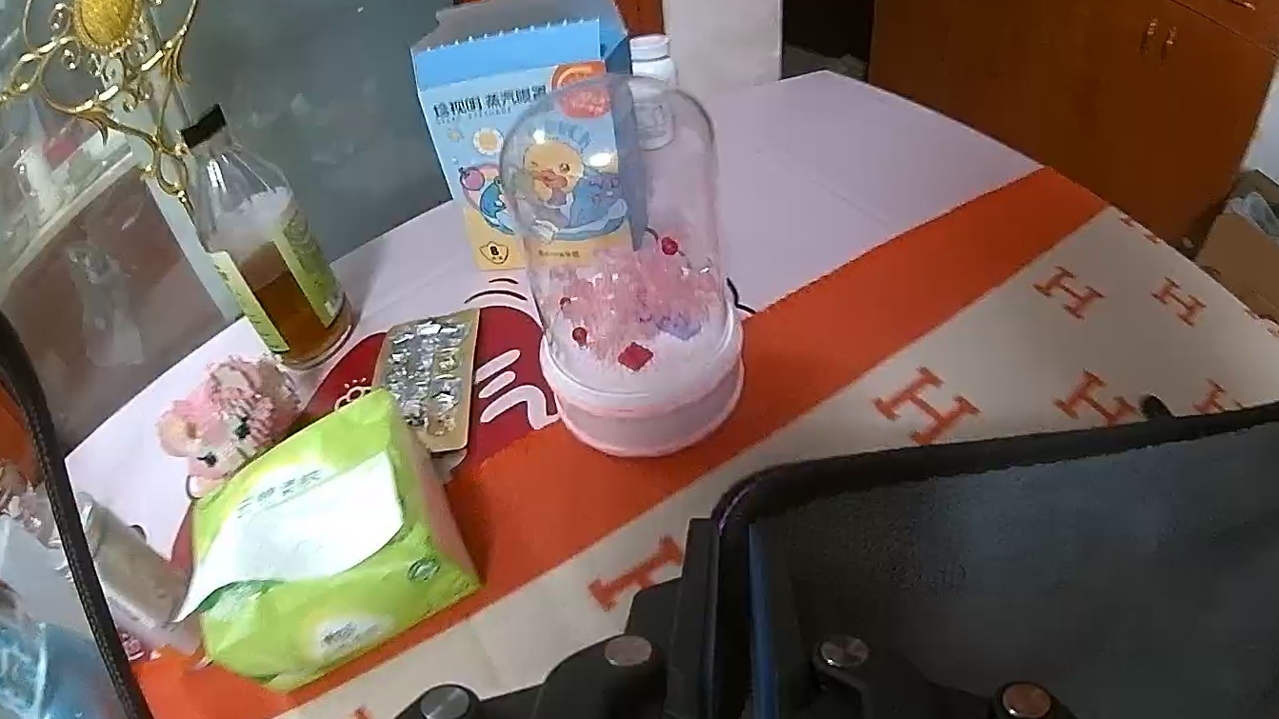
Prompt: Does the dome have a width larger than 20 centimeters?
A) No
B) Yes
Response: A

